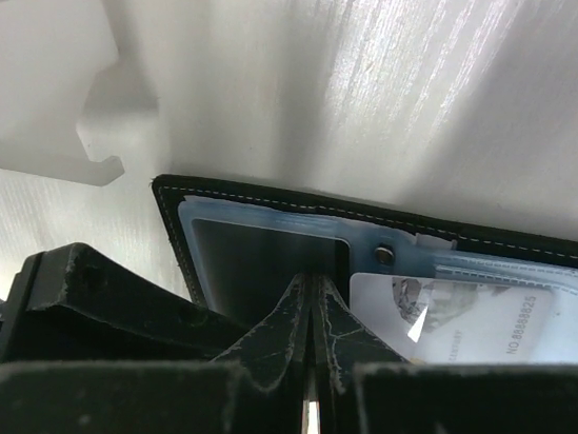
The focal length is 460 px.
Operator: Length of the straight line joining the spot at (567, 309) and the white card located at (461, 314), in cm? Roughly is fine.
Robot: Roughly 3cm
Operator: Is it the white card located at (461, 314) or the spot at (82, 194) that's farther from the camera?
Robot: The spot at (82, 194)
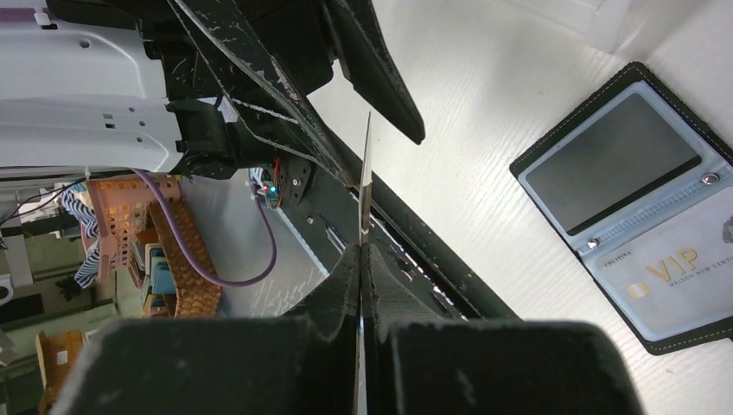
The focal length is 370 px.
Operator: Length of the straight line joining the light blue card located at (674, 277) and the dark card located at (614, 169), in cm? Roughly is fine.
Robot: Roughly 7cm
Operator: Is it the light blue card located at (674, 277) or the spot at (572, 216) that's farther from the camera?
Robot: The spot at (572, 216)
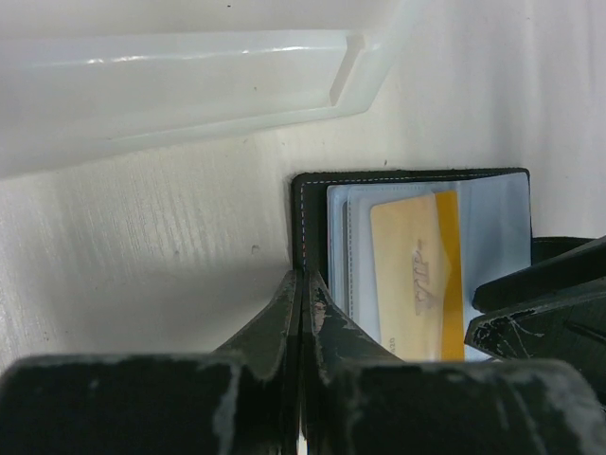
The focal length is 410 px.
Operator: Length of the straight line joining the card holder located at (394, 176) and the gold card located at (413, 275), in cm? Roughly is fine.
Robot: Roughly 4cm
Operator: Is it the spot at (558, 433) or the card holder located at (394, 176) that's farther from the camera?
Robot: The card holder located at (394, 176)
